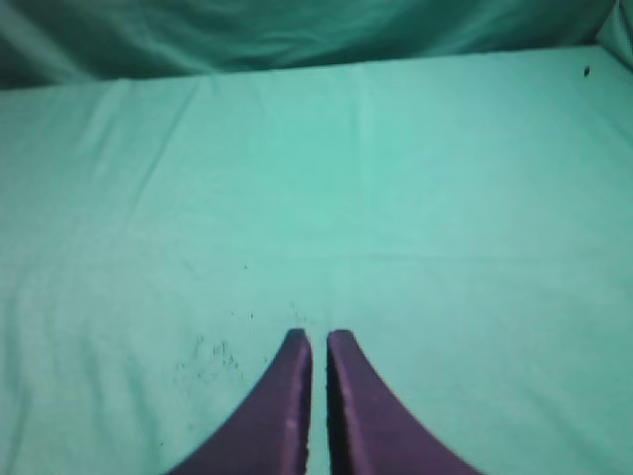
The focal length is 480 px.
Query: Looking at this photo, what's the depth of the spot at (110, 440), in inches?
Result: Approx. 13.1 in.
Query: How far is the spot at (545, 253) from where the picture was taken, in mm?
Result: Approx. 398 mm.
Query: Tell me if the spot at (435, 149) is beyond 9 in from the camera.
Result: Yes.
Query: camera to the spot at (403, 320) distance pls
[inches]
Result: Approx. 14.6 in.
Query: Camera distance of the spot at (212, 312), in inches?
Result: Approx. 15.7 in.
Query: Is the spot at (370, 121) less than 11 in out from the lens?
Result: No.
